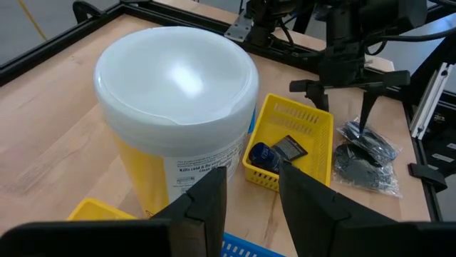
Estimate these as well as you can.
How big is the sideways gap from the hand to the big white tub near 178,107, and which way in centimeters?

3.8 cm left.

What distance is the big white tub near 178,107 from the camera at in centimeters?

Approximately 12.6 cm.

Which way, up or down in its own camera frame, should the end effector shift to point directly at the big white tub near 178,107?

Up.

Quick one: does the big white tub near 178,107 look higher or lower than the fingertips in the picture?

Higher.

